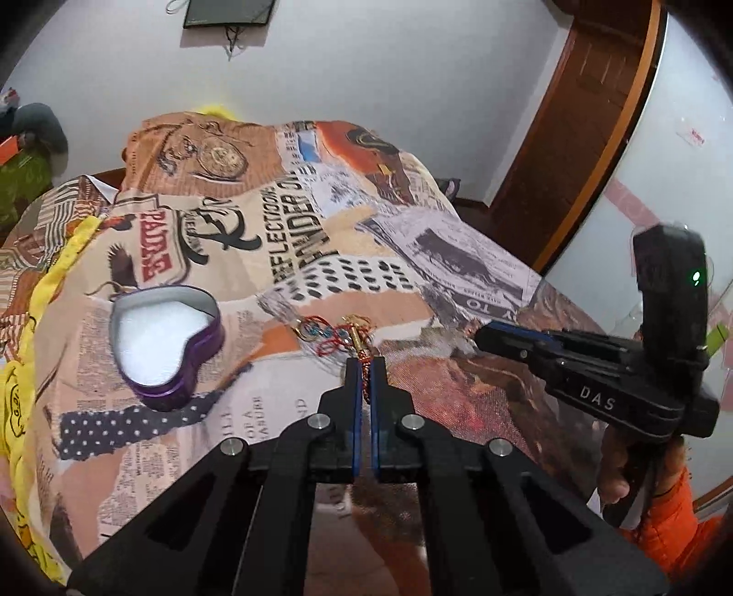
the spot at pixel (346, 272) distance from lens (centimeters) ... 25.5
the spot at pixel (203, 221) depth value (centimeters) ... 29.8
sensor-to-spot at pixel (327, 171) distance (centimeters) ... 47.5
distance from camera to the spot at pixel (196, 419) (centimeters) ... 16.0
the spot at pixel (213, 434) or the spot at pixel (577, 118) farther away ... spot at pixel (577, 118)
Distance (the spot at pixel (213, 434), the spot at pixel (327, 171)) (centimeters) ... 45.9
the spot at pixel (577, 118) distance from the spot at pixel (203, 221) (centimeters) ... 218.8
